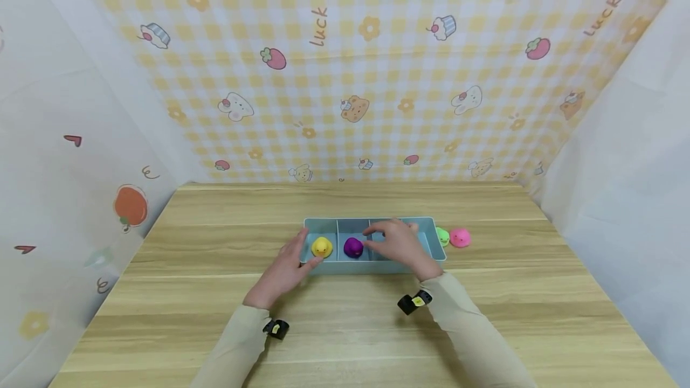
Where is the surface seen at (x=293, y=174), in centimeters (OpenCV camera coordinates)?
(-15.8, -6.0, 71.1)

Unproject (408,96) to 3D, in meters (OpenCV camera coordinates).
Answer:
(0.130, -0.237, 0.549)

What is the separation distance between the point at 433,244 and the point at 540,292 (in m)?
0.229

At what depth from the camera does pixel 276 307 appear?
0.482m

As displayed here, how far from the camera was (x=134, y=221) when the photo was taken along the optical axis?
57.6 centimetres

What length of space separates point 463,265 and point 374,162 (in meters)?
0.354

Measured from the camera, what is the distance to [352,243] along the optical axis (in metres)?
0.547

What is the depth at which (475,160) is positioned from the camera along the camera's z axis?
694 millimetres

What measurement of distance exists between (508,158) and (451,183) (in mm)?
163

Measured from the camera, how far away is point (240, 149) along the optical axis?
63.6 cm

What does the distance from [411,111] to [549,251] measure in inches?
18.92

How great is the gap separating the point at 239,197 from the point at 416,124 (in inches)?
19.81

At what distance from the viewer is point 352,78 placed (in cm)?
50.9

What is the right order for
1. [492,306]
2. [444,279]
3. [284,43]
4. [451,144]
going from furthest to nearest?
[451,144] > [492,306] > [284,43] > [444,279]

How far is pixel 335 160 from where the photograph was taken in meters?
0.672

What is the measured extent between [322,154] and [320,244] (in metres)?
0.262

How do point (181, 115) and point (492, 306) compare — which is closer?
point (492, 306)

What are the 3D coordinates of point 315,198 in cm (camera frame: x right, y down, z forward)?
(-9.1, 1.5, 69.1)

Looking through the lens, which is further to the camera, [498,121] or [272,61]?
[498,121]

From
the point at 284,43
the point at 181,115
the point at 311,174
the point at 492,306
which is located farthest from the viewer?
the point at 311,174

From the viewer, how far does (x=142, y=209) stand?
605mm

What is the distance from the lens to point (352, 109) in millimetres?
559

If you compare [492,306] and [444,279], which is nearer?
[444,279]
